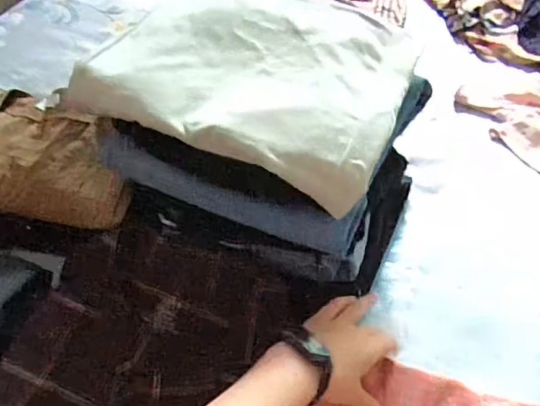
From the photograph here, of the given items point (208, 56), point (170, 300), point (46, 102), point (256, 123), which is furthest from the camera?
point (46, 102)

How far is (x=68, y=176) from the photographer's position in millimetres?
525

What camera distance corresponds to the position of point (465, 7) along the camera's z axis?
86.5 centimetres

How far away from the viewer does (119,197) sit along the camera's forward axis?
52.3 centimetres

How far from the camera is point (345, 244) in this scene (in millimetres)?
492

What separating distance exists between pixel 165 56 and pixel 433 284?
378 mm

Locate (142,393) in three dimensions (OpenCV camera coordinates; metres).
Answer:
(-0.122, 0.182, 0.461)

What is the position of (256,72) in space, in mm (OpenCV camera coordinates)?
(-12, -118, 429)

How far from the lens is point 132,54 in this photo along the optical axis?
42.1 cm

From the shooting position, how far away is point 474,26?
0.836 metres

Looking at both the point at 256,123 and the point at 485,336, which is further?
the point at 485,336

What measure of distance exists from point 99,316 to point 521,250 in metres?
0.501

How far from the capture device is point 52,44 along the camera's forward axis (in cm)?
86.5

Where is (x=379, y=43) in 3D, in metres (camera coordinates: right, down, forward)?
(0.108, -0.157, 0.466)

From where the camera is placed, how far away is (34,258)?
0.530 metres

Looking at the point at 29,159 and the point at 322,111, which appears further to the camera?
the point at 29,159

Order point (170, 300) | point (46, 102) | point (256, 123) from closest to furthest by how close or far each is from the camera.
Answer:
point (256, 123), point (170, 300), point (46, 102)

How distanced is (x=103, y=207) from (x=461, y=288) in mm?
407

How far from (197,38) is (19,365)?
0.355 m

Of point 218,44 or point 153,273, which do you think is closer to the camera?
point 218,44

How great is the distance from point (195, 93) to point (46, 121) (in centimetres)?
24.1

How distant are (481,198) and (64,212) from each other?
0.518 metres

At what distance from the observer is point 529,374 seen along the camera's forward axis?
1.591 ft
